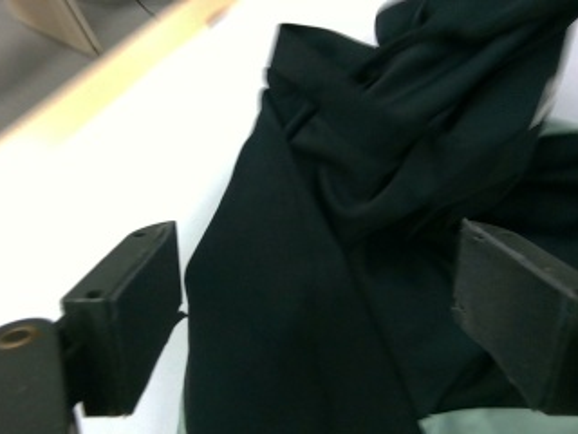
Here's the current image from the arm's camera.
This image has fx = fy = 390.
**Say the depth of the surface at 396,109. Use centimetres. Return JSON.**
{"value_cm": 17.2}

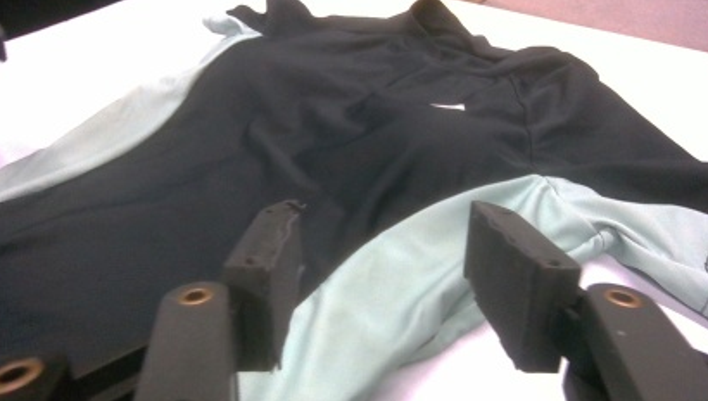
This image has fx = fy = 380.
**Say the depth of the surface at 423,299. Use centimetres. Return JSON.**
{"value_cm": 17.0}

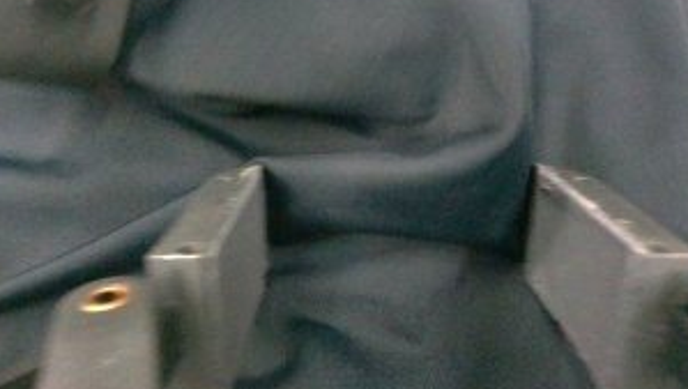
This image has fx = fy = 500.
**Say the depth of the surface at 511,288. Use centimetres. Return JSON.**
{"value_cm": 10.2}

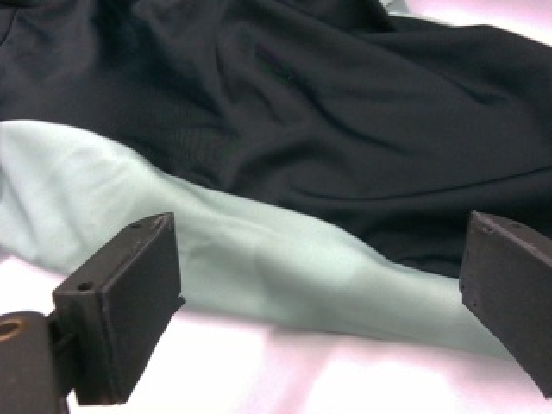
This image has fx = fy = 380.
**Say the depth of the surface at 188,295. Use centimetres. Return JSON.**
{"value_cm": 15.4}

